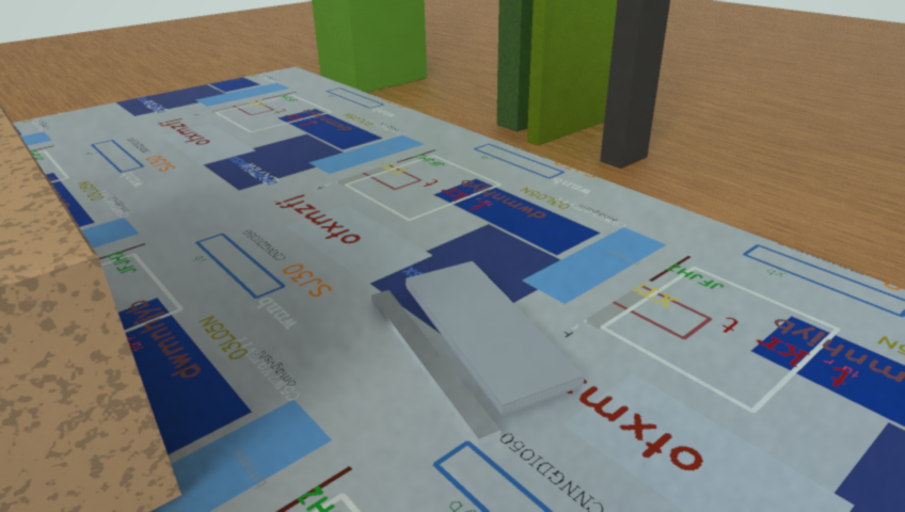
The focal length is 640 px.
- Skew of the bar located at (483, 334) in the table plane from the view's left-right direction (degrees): 65 degrees
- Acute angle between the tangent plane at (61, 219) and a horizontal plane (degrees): 0 degrees
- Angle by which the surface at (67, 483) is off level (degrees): 90 degrees
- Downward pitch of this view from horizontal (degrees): 31 degrees
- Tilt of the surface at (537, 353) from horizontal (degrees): 0 degrees
